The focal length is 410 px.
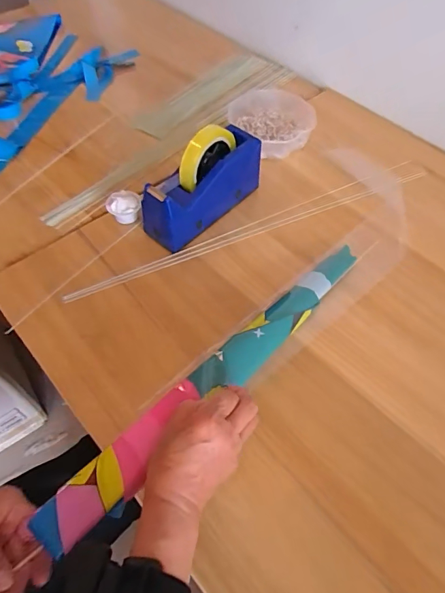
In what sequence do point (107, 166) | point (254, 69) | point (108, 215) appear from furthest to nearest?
point (254, 69) > point (107, 166) > point (108, 215)

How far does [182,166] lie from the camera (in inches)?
22.72

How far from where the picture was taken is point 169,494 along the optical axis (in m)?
0.342

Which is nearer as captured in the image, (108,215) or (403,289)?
(403,289)

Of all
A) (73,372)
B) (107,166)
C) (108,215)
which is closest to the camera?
(73,372)

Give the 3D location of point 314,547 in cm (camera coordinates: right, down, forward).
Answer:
(9.0, 24.7, 40.1)

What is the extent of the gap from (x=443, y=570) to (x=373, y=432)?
14.0 cm

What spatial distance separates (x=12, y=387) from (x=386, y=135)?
2.976 feet

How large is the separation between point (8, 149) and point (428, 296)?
2.459ft

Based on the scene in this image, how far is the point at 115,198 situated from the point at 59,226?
4.22 inches

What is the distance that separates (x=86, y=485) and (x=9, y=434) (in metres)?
0.690

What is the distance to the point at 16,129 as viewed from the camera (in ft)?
2.660

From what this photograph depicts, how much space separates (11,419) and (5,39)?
35.81 inches

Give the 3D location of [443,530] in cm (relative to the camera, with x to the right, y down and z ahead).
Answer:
(22.9, 24.1, 42.1)

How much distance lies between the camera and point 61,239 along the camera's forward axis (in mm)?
629

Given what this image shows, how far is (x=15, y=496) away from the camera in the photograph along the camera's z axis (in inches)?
14.28

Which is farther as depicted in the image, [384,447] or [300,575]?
[384,447]

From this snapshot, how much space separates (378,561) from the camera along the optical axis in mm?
399

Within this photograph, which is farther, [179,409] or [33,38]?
[33,38]

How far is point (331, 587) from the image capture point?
0.381 m

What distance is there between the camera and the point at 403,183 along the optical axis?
2.341ft

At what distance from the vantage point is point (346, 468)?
452 mm

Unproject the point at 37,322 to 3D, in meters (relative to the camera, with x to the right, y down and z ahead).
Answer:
(-0.250, 0.035, 0.549)
